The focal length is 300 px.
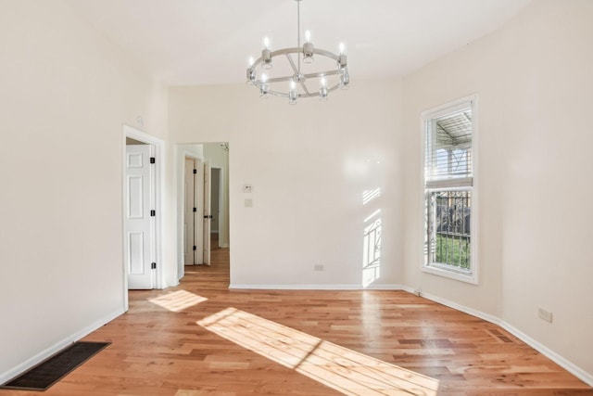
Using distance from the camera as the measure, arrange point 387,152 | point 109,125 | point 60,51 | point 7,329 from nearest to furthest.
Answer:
1. point 7,329
2. point 60,51
3. point 109,125
4. point 387,152

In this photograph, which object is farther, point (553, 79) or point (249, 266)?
point (249, 266)

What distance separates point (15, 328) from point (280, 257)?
2902 mm

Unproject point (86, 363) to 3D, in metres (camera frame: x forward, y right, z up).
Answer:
(2.44, -1.71, -1.34)

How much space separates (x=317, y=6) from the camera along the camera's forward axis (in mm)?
2703

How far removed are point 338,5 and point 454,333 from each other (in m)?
3.29

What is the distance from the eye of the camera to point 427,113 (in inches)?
156

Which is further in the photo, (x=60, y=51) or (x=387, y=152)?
(x=387, y=152)

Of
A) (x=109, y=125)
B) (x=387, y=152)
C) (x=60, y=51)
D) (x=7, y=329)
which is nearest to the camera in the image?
(x=7, y=329)

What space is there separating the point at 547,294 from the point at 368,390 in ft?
5.94

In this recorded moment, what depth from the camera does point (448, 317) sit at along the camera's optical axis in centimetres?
333

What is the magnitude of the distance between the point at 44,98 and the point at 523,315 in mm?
4662

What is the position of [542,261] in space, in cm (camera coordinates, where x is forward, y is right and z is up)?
(264, 216, -55)

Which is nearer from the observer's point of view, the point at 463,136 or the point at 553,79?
the point at 553,79

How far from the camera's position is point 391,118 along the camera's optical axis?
436 cm

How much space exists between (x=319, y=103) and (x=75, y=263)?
3511mm

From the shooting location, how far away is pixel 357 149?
439 cm

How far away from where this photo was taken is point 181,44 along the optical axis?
11.1ft

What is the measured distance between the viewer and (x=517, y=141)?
9.62ft

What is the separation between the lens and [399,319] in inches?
129

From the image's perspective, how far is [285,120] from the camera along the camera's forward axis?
14.6 ft

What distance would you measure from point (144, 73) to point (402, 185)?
3.88 m

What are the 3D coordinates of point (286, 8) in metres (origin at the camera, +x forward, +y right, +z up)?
(2.73, -0.09, 1.72)
